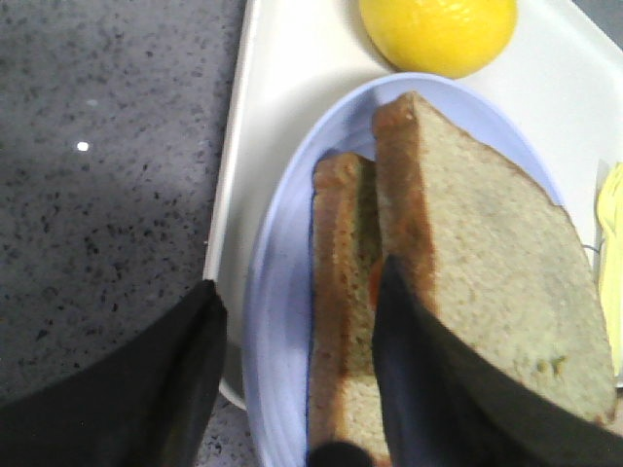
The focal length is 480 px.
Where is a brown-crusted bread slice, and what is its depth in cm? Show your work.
Pixel: (345, 399)
Edges: (336, 156), (348, 440)
Span in pixels = √((348 - 336)² + (440 - 156)²) = 284 px
Real span ≈ 10.1 cm
Depth = focal length × real span / span in pixels = 480 × 10.1 / 284 = 17.1 cm
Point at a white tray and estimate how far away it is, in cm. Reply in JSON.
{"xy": [555, 82], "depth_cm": 35.9}
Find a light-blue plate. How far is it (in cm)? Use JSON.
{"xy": [277, 301], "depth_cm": 17.3}
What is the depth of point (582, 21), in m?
0.383
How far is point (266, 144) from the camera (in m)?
0.200
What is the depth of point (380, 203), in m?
0.169
